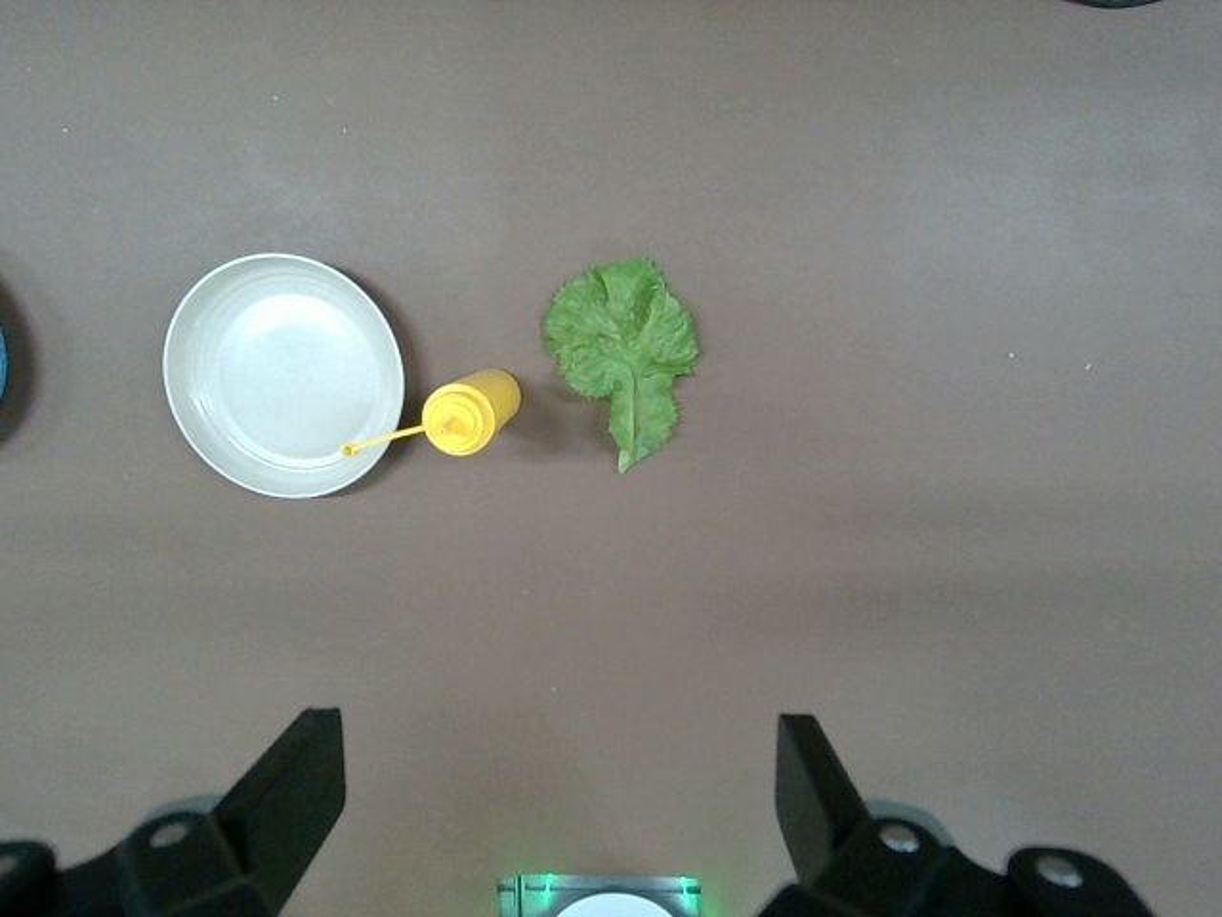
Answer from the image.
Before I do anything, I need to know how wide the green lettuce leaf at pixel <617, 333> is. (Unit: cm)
approximately 10.9 cm

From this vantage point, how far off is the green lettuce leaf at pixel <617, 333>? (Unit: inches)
approximately 23.4 in

